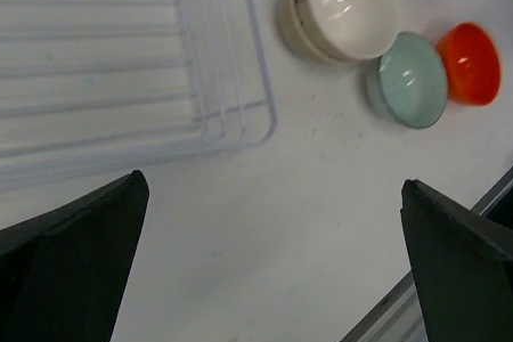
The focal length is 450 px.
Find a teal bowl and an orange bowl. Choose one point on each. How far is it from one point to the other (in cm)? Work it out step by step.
Teal bowl: at (407, 82), depth ≈ 54.8 cm
Orange bowl: at (467, 50), depth ≈ 61.1 cm
Gap in the image plane ≈ 11.3 cm
Depth gap = 61.1 − 54.8 = 6.3 cm
Total distance = √(gap in the image plane² + depth gap²) = √(11.3² + 6.3²) = 12.9 cm
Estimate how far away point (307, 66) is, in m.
0.50
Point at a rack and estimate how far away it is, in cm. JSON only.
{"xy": [95, 45], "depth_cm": 38.5}
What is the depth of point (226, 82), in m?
0.45
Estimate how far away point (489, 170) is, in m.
0.66
